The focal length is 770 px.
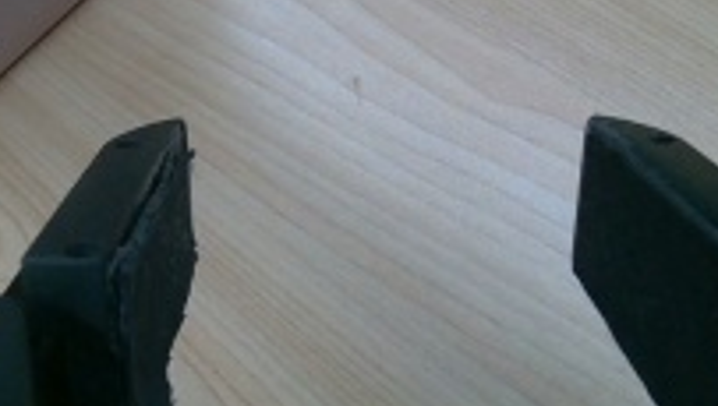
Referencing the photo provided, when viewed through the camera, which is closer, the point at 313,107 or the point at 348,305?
the point at 348,305

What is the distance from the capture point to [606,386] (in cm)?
20.6

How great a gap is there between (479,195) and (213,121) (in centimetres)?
8.2

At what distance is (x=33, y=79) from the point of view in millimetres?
236

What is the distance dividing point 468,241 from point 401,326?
30 mm

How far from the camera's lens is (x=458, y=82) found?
236mm

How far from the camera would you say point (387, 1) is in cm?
24.6

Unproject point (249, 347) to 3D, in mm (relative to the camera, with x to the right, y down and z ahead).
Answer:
(-29, 38, 209)

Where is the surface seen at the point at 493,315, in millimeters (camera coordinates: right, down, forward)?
(36, 30, 212)

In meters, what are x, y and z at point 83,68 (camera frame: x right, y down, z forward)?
(-0.088, -0.043, 0.238)

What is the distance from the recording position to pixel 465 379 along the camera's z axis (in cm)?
20.7

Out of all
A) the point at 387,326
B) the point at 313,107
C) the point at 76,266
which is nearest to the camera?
the point at 76,266

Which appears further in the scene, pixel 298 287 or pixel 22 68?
pixel 22 68

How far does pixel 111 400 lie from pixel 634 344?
0.187 ft

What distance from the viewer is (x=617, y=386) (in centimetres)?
20.6

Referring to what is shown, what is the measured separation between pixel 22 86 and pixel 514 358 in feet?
0.551

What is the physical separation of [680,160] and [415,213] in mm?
135

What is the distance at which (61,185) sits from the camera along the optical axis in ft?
0.737

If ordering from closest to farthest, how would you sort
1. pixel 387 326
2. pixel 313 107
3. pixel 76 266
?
1. pixel 76 266
2. pixel 387 326
3. pixel 313 107

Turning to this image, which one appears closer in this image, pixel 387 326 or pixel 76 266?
pixel 76 266

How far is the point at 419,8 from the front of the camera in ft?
0.805

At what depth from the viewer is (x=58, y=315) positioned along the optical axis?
7.0 cm

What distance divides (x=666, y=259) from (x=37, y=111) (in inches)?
7.99
